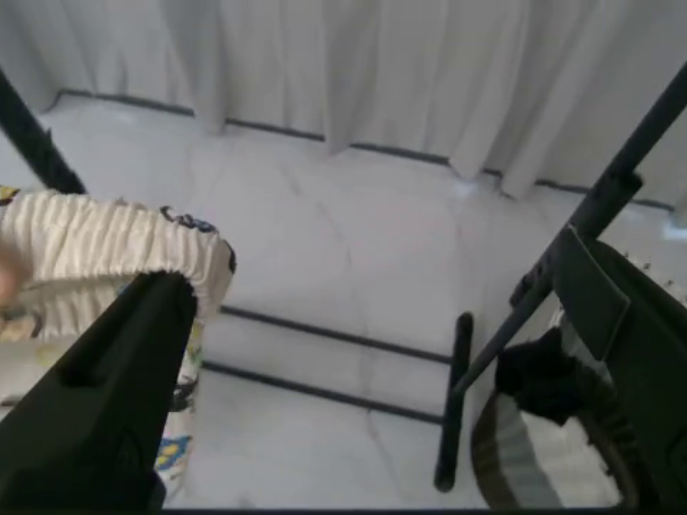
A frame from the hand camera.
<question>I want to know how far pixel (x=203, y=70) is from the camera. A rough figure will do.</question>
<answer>129 centimeters</answer>
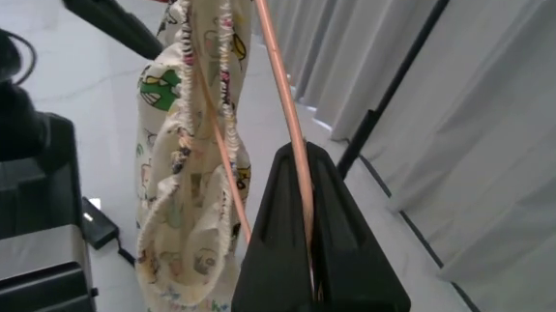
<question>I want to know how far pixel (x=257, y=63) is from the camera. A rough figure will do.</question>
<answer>236 centimeters</answer>
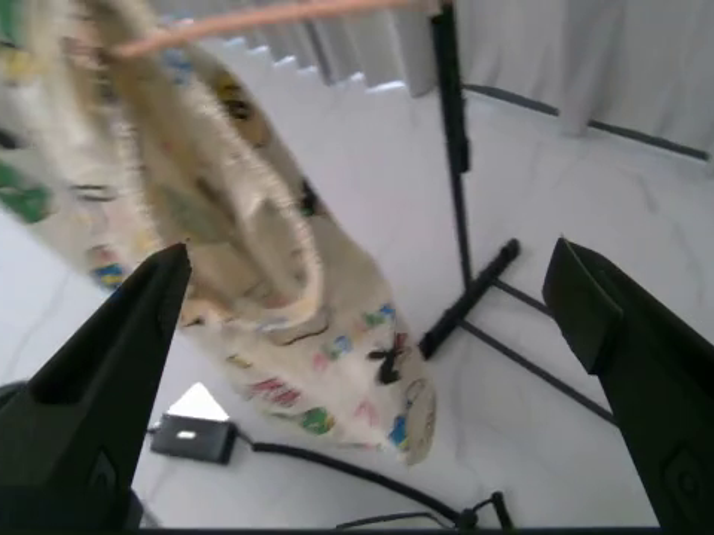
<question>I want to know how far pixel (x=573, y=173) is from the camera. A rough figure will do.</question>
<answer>139 centimeters</answer>
